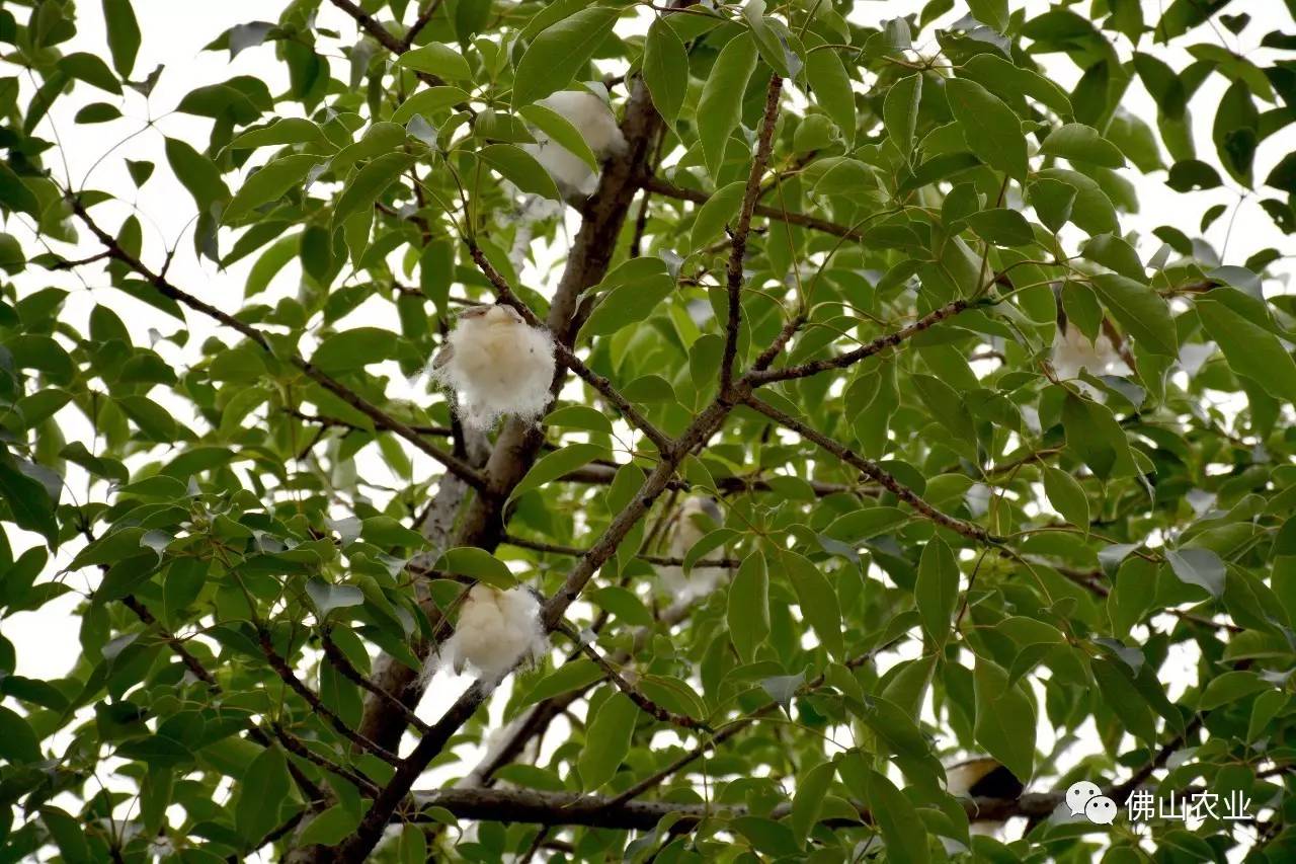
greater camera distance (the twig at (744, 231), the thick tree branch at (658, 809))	the thick tree branch
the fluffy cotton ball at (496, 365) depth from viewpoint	5 ft
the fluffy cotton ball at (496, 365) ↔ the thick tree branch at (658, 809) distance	2 ft
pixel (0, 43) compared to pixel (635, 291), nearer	pixel (635, 291)
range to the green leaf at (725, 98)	4 ft
